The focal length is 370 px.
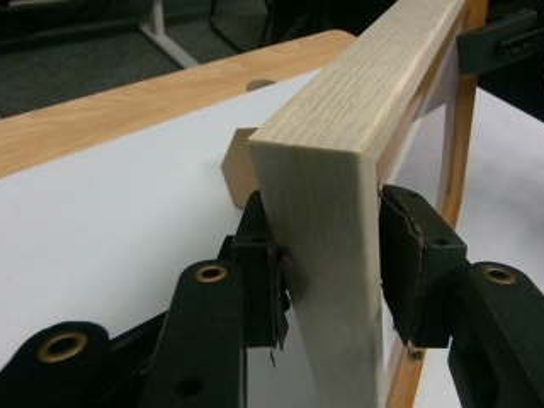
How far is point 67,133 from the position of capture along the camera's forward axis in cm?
35.1

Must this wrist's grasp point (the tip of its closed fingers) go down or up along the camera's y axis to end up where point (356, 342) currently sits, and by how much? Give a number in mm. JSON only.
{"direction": "down", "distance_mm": 28}

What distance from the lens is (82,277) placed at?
0.238 metres

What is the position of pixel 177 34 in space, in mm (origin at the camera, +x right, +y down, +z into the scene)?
(-426, -771, 1701)

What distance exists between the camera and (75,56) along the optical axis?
149.3cm

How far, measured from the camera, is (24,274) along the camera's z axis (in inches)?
9.26

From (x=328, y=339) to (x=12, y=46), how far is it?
183.4 cm

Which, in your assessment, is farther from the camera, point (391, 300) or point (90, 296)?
point (90, 296)

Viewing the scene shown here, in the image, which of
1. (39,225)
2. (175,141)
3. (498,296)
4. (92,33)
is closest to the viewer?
(498,296)

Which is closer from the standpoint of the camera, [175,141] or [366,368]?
[366,368]

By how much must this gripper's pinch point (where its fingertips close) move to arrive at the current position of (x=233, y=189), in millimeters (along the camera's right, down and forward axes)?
(-48, -18, 184)

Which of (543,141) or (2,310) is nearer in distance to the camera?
(2,310)

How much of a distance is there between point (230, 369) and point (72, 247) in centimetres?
23.7

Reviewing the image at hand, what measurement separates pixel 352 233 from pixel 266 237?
0.062 feet

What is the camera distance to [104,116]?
0.375m

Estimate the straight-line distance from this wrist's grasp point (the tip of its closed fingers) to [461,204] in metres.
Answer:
0.271

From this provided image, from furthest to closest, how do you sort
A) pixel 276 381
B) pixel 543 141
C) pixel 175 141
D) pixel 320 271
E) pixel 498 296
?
1. pixel 543 141
2. pixel 175 141
3. pixel 276 381
4. pixel 320 271
5. pixel 498 296

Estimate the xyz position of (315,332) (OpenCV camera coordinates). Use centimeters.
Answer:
(1.1, 3.3, 9.3)

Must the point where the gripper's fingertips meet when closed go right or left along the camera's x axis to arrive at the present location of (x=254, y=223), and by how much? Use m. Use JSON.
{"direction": "left", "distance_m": 0.023}

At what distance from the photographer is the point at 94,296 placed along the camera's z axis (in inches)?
9.08

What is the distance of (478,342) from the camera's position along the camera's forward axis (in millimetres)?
62

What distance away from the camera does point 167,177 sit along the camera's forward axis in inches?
11.99

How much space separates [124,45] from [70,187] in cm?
154.7

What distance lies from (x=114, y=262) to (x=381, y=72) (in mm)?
217

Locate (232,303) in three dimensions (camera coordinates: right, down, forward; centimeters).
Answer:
(-0.7, 1.7, 6.3)

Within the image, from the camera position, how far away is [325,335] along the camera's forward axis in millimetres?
93

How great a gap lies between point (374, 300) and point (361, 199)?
0.027 m
